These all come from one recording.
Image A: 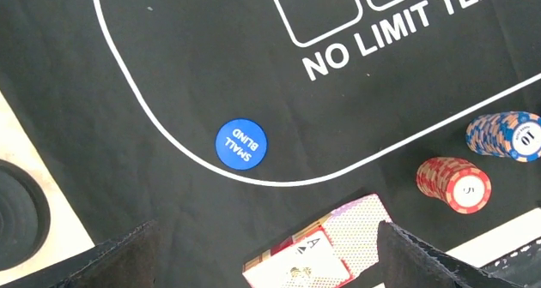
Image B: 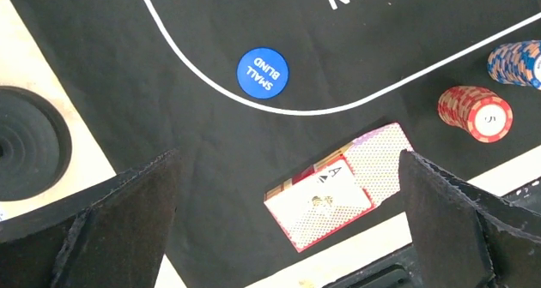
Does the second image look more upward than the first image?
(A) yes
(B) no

B

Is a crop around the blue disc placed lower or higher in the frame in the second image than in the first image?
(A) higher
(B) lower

A

